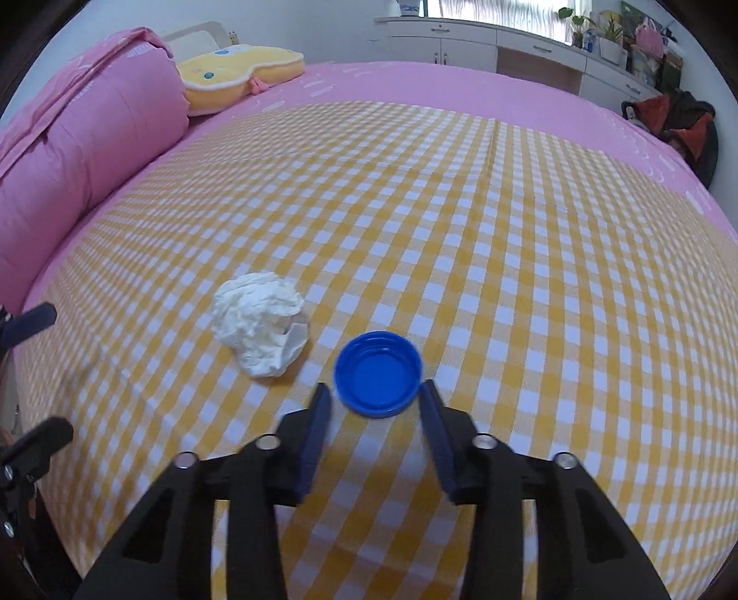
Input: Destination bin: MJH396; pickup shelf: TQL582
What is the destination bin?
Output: The destination bin is MJH396.
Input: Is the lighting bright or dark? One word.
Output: Bright
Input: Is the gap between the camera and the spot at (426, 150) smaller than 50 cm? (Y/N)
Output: Y
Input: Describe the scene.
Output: A black gripper reaches over a bed covered with a yellow and white checked cloth, with a round blue cap between its fingertips and a crumpled white tissue to the left. Pink bedding and a yellow cushion are behind. White cabinets with plants on top stand at the back of the room.
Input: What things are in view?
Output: A blue cap, a crumpled white tissue, a checked cloth, pink bedding, a yellow cushion, white cabinets, potted plants and black gripper fingers are in view.
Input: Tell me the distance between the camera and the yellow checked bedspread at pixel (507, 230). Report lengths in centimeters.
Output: About 18.1 cm.
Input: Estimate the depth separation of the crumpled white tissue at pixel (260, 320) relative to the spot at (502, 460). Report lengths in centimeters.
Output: Roughly 5.2 cm.
